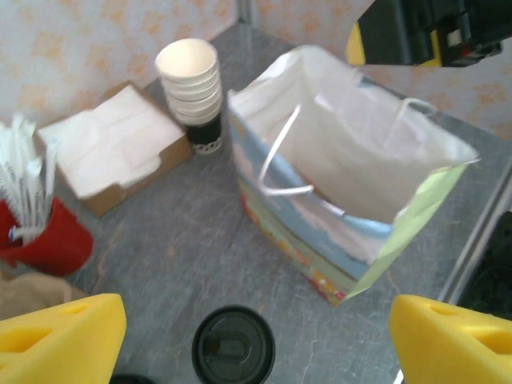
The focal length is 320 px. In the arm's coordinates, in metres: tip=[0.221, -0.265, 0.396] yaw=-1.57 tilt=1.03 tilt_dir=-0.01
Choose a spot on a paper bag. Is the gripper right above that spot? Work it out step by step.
Paper bag: pixel (347, 168)
Going straight down, the gripper lands at: (258, 369)
Offset right in the picture ≈ 0.119 m
Offset up in the picture ≈ 0.227 m
Picture right, in the arm's axes = (cos(yaw), sin(yaw)) = (cos(-1.57), sin(-1.57)) = (0.001, -1.000)
Picture up, in the arm's axes = (-sin(yaw), cos(yaw)) = (1.000, 0.001)
Move = offset right × picture right + offset up × picture up = 0.119 × (0.001, -1.000) + 0.227 × (1.000, 0.001) = (0.227, -0.119) m
Target = tip + move = (0.221, -0.265) + (0.227, -0.119) = (0.448, -0.384) m
Length of the move = √(0.227² + (-0.119)²) = 0.256 m
Lined up (within 0.02 m)? 0.256 ≥ 0.02, so no
